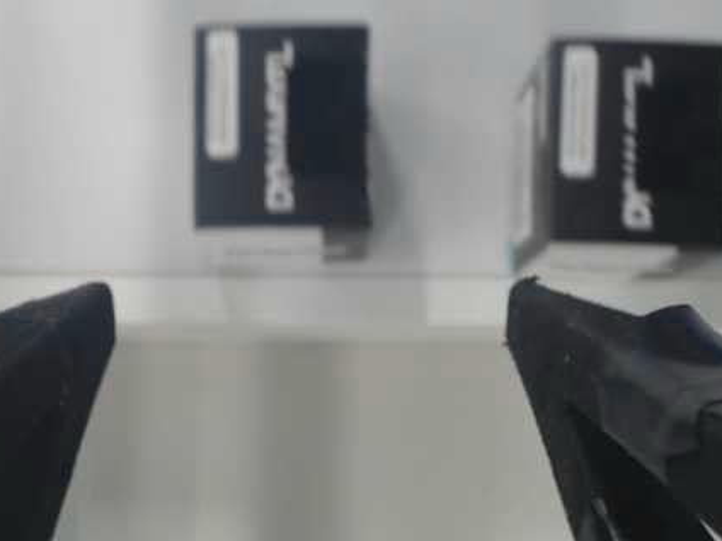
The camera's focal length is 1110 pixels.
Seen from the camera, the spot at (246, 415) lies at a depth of 415 millimetres.
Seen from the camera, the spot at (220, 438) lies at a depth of 414 millimetres.
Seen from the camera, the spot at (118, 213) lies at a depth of 344 millimetres.
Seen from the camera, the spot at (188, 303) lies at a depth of 341 millimetres.
